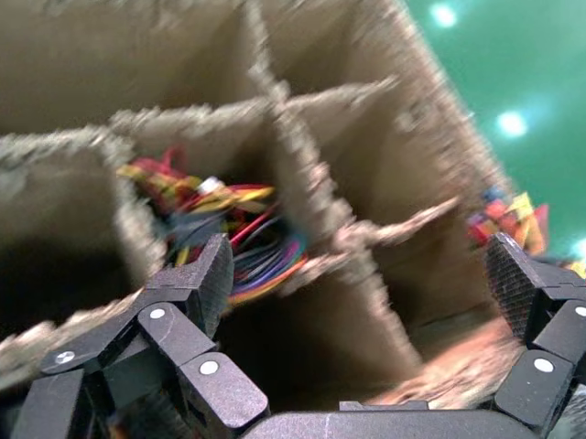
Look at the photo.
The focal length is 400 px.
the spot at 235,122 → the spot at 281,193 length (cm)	4.9
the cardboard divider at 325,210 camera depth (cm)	20.7
